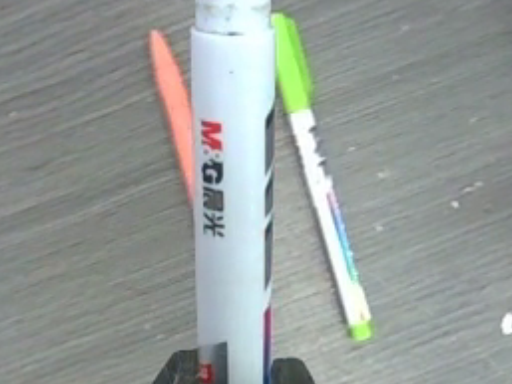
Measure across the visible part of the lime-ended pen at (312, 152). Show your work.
Physical size: about 13.9 cm
Edge pixels: (277, 13), (360, 340)
Apparent size = sqrt((360 - 277)^2 + (340 - 13)^2) = 337 px
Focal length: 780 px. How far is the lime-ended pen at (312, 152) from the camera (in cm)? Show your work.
Depth = focal length * physical size / apparent size = 780 * 13.9 / 337 = 32.2 cm
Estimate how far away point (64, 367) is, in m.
0.337
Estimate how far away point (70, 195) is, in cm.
33.3
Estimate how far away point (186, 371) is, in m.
0.130
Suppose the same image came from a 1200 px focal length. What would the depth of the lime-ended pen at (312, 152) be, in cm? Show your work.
Depth = focal length * physical size / apparent size = 1200 * 13.9 / 337 = 49.5 cm
